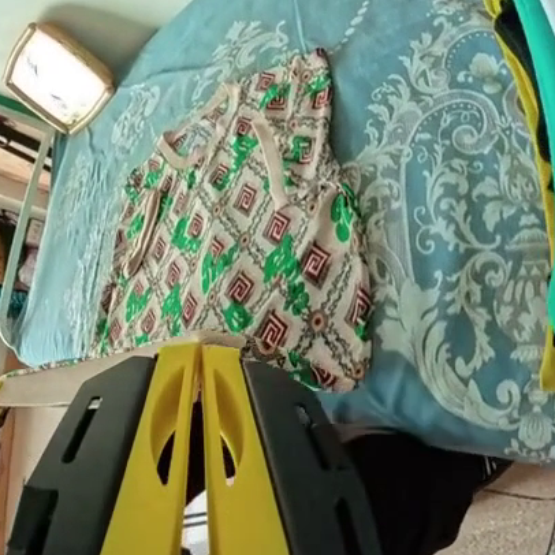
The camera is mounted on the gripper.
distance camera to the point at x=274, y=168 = 0.562 m
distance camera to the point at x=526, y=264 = 0.318 m
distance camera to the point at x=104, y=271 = 0.871 m
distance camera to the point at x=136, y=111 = 1.040 m
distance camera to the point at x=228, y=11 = 0.835 m
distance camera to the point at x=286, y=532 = 0.062 m
